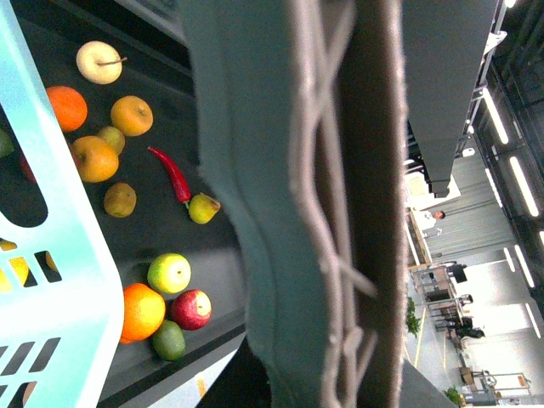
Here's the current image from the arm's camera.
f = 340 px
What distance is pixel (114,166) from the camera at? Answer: 58.2 cm
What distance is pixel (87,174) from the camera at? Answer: 55.6 cm
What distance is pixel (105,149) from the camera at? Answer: 57.1 cm
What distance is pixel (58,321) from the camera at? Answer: 23.1 cm
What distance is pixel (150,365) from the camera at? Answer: 60.5 cm
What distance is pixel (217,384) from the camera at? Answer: 7.4 cm
